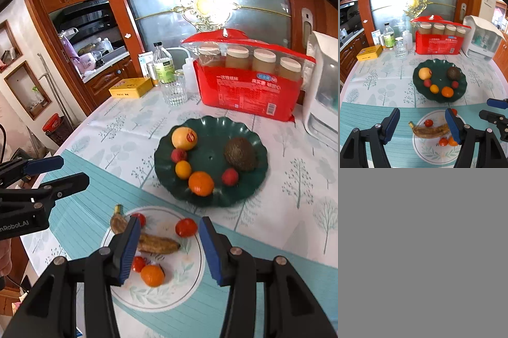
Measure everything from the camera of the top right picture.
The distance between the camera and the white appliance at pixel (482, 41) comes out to 39 centimeters.
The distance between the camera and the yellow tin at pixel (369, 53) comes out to 43 centimeters.
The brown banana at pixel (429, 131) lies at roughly 22 centimeters from the camera.
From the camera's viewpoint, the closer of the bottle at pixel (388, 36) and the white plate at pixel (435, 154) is the white plate.
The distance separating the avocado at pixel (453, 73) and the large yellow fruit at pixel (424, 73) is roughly 12 centimeters.
